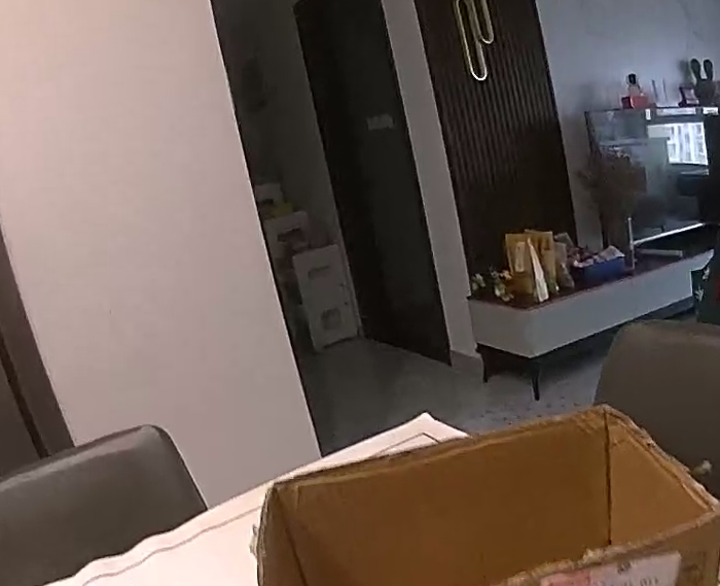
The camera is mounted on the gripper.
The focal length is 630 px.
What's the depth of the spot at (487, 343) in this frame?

Approx. 9.1 feet

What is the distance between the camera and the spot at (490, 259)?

Approx. 9.2 feet

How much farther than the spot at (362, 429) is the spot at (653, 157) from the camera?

Approx. 1.6 feet

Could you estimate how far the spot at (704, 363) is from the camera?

Approx. 1.8 feet

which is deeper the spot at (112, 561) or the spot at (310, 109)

The spot at (310, 109)

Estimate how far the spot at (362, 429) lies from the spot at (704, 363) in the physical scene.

Approx. 7.1 feet

